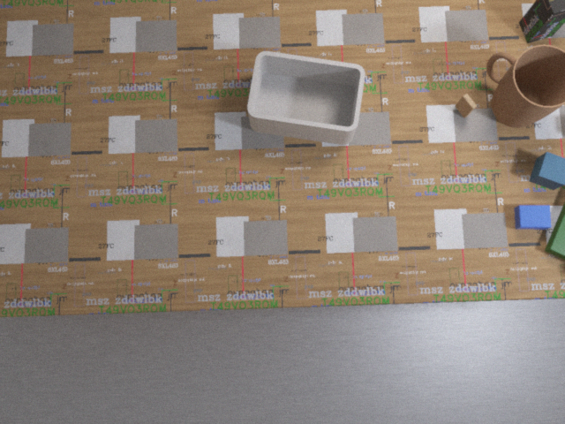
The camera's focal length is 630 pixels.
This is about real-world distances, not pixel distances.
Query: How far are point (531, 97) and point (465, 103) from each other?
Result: About 0.129m
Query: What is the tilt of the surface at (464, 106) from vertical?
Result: About 1°
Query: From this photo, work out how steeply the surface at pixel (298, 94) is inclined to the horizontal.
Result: About 0°
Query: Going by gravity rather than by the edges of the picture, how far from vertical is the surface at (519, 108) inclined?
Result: About 2°
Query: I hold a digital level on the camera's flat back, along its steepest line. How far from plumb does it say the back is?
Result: About 80°
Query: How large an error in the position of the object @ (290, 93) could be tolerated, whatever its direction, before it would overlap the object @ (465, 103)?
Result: About 0.161m
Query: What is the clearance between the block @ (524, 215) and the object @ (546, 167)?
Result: About 0.034m
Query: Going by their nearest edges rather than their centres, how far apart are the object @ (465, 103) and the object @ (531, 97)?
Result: About 0.036m
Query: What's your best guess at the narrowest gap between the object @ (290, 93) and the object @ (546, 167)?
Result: About 0.298m
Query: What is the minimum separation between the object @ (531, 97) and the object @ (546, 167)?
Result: About 0.051m
